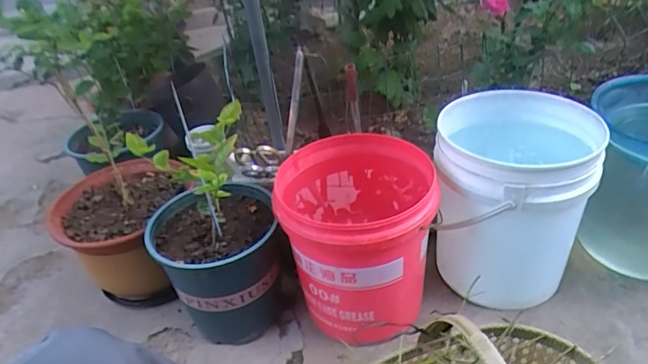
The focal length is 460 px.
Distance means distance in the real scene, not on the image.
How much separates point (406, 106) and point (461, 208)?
2.112 ft

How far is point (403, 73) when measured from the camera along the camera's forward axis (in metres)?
1.43

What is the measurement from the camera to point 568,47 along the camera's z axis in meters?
1.02

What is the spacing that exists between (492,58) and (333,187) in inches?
18.63

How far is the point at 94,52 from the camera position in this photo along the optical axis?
1382 mm

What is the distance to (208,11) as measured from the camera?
2.31 metres

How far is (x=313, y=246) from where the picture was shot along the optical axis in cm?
78.3

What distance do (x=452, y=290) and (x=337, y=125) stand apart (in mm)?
449

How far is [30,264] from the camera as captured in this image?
1247 millimetres

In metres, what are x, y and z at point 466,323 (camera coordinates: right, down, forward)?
(0.191, 0.189, 0.617)

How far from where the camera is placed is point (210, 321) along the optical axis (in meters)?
1.04

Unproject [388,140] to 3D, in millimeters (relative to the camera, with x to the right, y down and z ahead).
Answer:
(127, -83, 918)

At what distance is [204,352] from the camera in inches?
37.91

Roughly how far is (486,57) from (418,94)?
41.7 centimetres

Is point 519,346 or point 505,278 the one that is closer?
point 519,346

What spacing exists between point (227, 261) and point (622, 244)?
2.664 ft

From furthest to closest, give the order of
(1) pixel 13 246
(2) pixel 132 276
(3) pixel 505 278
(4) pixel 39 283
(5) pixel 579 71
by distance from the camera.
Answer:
1. (5) pixel 579 71
2. (1) pixel 13 246
3. (4) pixel 39 283
4. (2) pixel 132 276
5. (3) pixel 505 278

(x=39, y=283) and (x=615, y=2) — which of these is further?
(x=615, y=2)

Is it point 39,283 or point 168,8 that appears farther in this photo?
point 168,8

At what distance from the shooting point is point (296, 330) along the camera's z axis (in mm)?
973

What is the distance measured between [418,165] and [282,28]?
1003mm

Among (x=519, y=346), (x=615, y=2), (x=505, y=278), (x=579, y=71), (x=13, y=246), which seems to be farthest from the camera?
(x=615, y=2)

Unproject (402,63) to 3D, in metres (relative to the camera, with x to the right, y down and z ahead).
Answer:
(0.243, -0.366, 1.430)
